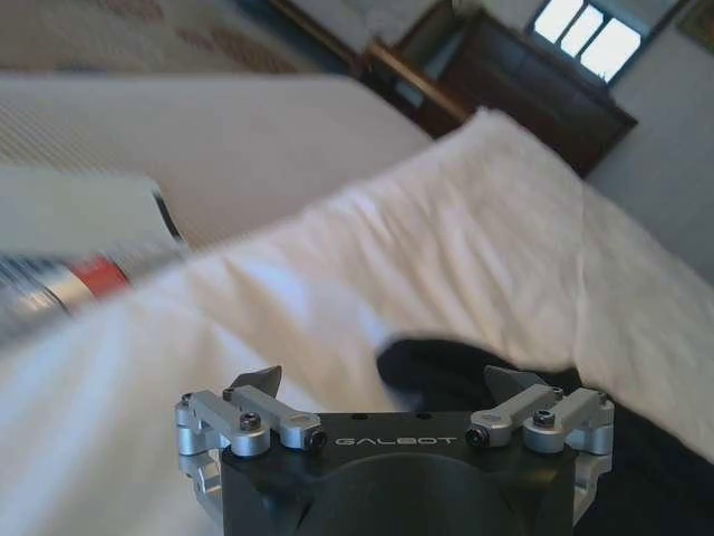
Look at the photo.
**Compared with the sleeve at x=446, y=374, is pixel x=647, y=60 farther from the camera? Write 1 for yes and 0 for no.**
1

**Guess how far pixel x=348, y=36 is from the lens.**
The depth is 2.75 meters.

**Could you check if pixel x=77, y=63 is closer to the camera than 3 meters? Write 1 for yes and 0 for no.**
1

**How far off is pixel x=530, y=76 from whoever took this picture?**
It's 2.68 meters away.

